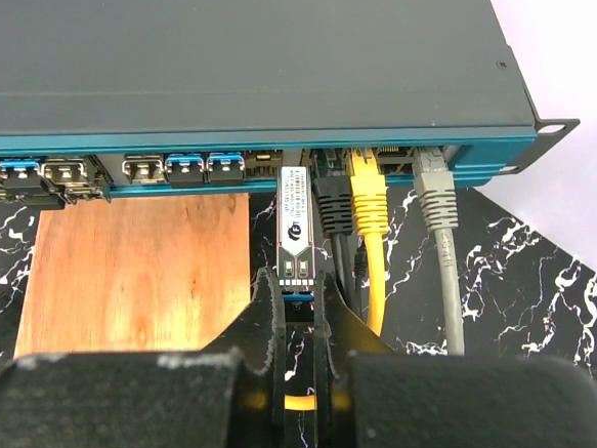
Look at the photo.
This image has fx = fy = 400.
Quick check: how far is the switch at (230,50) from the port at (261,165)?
Approximately 4.5 centimetres.
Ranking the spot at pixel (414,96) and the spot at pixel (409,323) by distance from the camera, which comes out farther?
The spot at pixel (409,323).
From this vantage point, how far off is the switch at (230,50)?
Approximately 15.4 centimetres.
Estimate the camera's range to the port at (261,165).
Approximately 16.3 centimetres.
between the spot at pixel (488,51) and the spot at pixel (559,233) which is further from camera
The spot at pixel (559,233).
